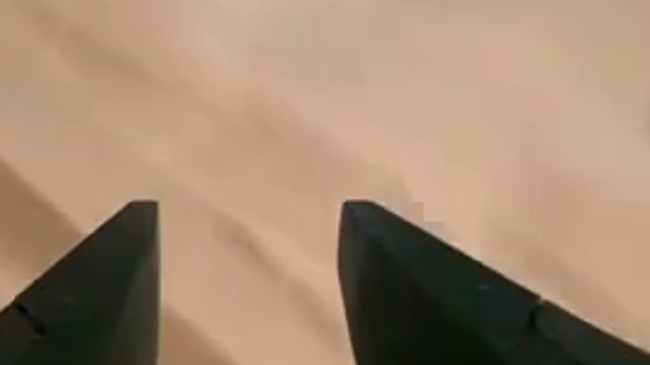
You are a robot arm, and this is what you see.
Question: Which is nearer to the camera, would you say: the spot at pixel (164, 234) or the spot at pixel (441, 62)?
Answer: The spot at pixel (441, 62).

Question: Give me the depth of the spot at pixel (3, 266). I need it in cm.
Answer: 33.5 cm.

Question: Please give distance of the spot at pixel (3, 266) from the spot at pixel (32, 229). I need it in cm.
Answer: 2.6 cm.

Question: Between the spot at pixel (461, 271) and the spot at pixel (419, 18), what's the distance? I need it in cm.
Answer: 16.6 cm.

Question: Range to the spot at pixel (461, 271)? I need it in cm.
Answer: 8.7 cm.

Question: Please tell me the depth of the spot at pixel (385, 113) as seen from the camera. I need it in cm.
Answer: 25.0 cm.

